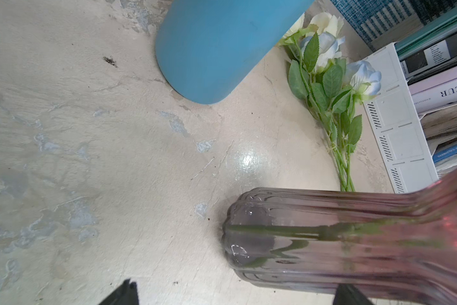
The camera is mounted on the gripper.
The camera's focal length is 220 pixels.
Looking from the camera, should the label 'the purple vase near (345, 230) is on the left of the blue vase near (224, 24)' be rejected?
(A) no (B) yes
(B) yes
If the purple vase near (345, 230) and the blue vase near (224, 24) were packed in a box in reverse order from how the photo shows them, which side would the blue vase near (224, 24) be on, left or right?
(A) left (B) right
(B) right
